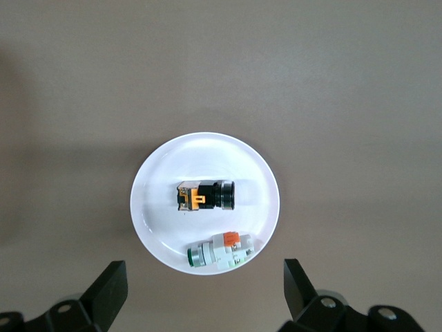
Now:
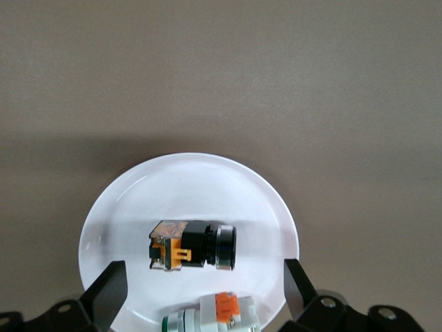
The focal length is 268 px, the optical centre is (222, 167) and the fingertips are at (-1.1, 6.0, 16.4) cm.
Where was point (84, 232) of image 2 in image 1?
[133, 188]
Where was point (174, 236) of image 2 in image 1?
[193, 187]
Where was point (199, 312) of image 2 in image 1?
[212, 243]
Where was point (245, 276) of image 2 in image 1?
[243, 220]
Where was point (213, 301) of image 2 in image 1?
[221, 236]
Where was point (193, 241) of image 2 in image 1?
[205, 190]
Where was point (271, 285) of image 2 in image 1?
[262, 225]
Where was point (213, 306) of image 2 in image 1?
[221, 239]
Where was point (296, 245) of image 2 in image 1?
[277, 195]
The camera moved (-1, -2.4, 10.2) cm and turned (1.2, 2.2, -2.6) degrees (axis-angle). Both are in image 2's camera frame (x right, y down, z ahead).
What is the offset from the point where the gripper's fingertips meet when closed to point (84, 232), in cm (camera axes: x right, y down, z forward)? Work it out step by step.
Match in image 1: (133, 188)
Lens distortion: small
With the camera's turn undone = (133, 188) rotated by (-1.2, -2.2, 2.6) degrees = (120, 190)
Parallax in y = 190 − 232 = -42 px
Pixels from centre = 190 − 167 = 23 px
Depth = (focal length × move down − pixels from centre × move ahead) / parallax = (268 × (-2.4) − 23 × 10.2) / (-42) = (-643.2 − 234.6) / (-42) = -877.8 / (-42) = 20.9 cm
Right of the camera = (x − centre x) × depth / focal length = (84 − 222) × 20.9 / 268 = -10.8 cm
Down from the camera = (y − centre y) × depth / focal length = (232 − 167) × 20.9 / 268 = 5.1 cm
From the fingertips = (right, down, depth) − fingertips = (-10.8, 5.1, 20.9) − (-1.1, 6.0, 16.4) = (-9.7, -0.9, 4.5) cm
Between the fingers? no
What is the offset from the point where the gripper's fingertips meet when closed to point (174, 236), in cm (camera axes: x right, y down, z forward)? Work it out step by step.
Match in image 1: (193, 187)
Lens distortion: small
With the camera's turn undone = (193, 187) rotated by (-1.2, -2.2, 2.6) degrees = (181, 191)
Parallax in y = 191 − 236 = -45 px
Pixels from centre = 191 − 167 = 24 px
Depth = (focal length × move down − pixels from centre × move ahead) / parallax = (268 × (-2.4) − 24 × 10.2) / (-45) = (-643.2 − 244.8) / (-45) = -888 / (-45) = 19.7 cm
Right of the camera = (x − centre x) × depth / focal length = (174 − 222) × 19.7 / 268 = -3.5 cm
Down from the camera = (y − centre y) × depth / focal length = (236 − 167) × 19.7 / 268 = 5.1 cm
From the fingertips = (right, down, depth) − fingertips = (-3.5, 5.1, 19.7) − (-1.1, 6.0, 16.4) = (-2.4, -0.9, 3.3) cm
Between the fingers? no
